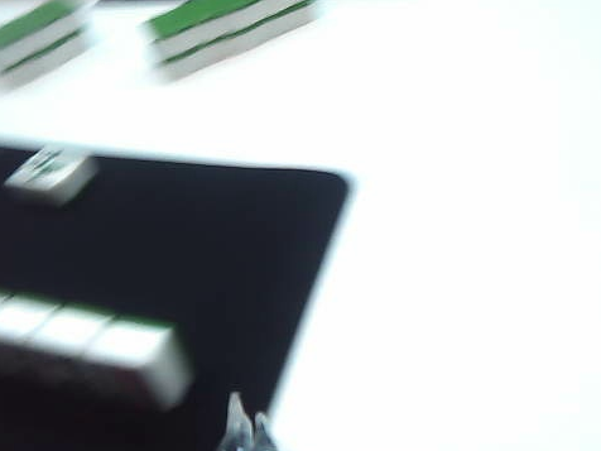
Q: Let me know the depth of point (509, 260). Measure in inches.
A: 12.9in
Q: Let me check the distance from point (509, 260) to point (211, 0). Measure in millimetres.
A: 360mm
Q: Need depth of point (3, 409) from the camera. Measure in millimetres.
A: 311mm
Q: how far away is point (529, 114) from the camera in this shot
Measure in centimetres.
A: 41.0cm
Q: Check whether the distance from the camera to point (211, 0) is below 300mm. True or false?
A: false
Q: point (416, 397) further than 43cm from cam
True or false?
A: false
